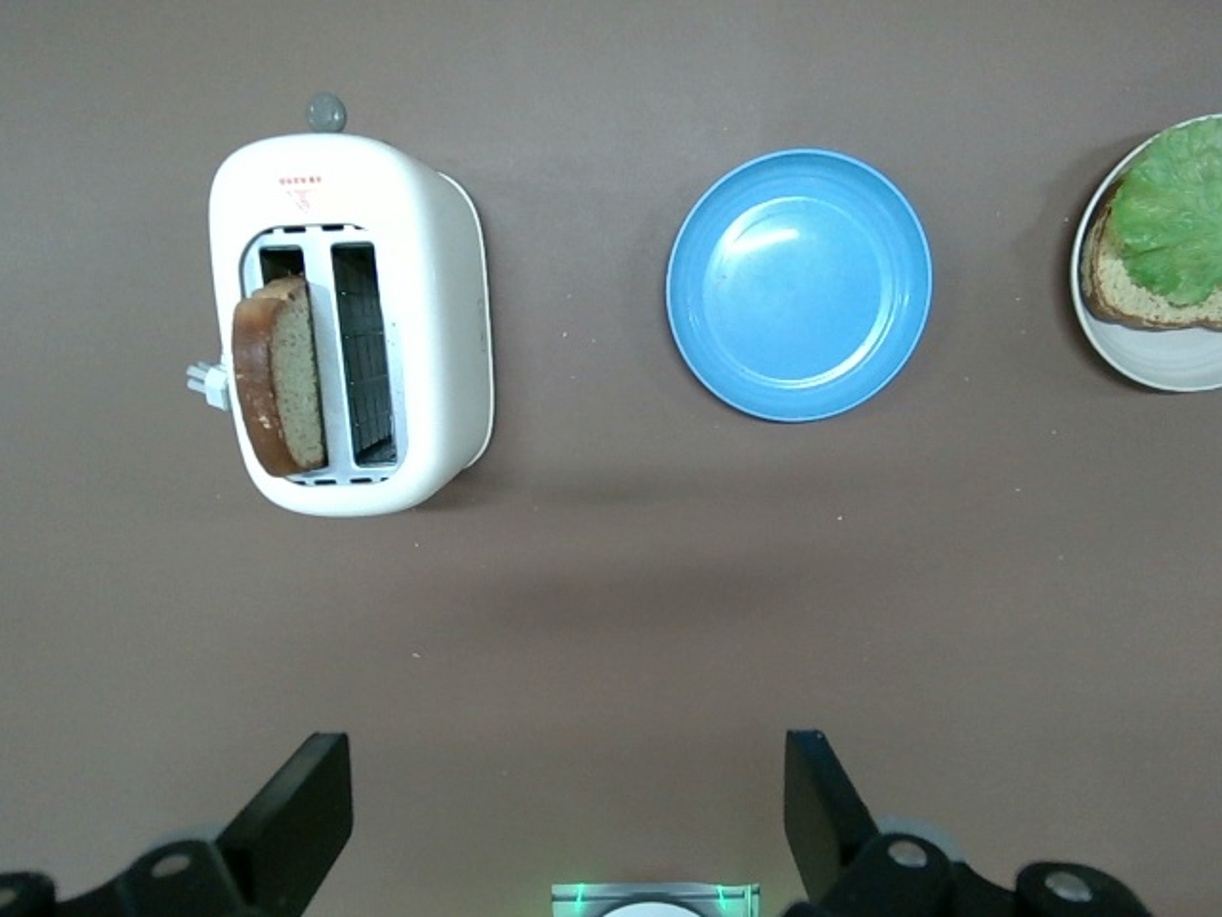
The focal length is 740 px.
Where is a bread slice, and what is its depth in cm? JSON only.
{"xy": [273, 325], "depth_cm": 38.2}
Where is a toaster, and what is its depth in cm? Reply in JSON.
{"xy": [337, 211], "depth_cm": 40.8}
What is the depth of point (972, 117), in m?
0.54
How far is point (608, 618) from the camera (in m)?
0.63
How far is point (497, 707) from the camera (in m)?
0.65
